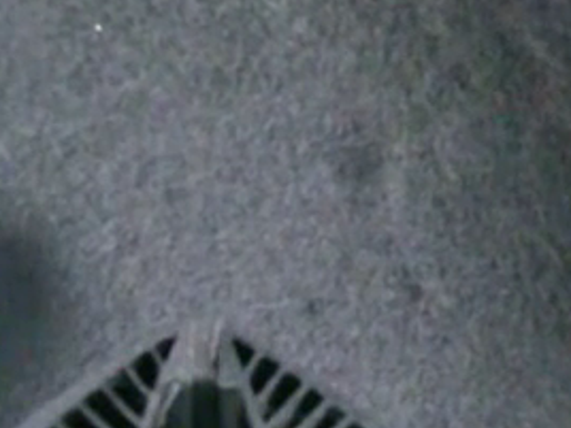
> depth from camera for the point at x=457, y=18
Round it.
Close to 7 in.
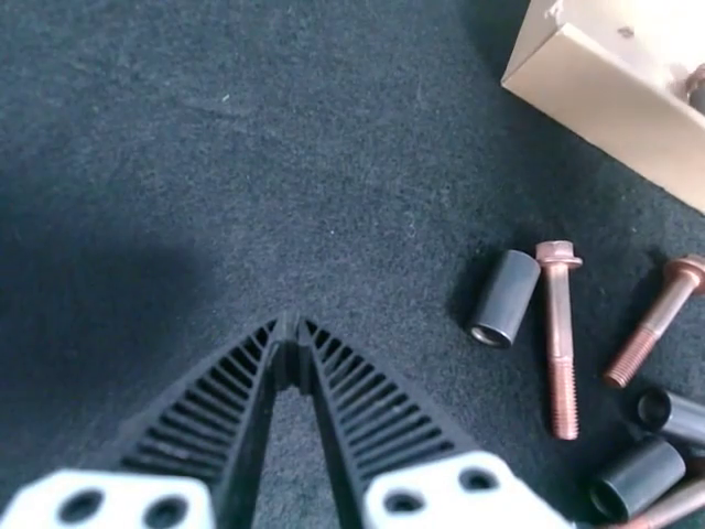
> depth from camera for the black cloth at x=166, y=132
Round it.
Close to 7 in.
